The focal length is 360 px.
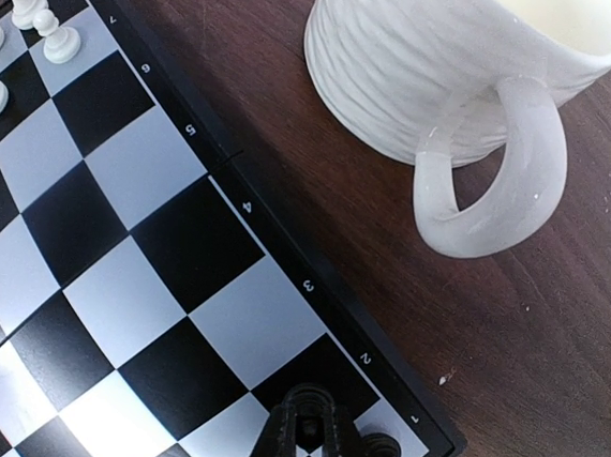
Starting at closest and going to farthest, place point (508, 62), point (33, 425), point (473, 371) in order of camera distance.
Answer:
point (508, 62) < point (33, 425) < point (473, 371)

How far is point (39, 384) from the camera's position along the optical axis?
0.313ft

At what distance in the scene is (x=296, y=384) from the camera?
11.0cm

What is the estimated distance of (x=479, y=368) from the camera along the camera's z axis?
138 mm

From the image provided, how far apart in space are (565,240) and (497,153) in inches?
2.35

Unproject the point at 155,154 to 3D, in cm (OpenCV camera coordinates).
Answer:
(-5.0, -2.5, 11.2)

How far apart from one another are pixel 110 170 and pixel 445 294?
0.440 ft

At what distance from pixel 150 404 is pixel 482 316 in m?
0.13

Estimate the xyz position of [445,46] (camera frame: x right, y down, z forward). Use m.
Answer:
(0.034, -0.044, 0.076)

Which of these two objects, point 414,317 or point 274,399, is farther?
point 414,317

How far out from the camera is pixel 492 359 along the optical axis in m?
0.14

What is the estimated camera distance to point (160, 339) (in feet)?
0.35

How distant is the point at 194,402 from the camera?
10.4 cm

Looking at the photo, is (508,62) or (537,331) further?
(537,331)

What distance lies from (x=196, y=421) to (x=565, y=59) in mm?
146

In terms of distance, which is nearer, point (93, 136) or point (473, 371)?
point (93, 136)

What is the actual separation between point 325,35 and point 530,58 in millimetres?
70

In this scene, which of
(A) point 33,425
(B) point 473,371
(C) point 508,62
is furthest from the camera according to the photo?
(B) point 473,371

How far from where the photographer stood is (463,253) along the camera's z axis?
3.92 inches

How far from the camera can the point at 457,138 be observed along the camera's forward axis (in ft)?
0.36

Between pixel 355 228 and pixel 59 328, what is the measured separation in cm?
11.3

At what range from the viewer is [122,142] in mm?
111

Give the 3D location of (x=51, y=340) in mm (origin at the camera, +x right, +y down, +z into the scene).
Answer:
(-86, 38, 99)
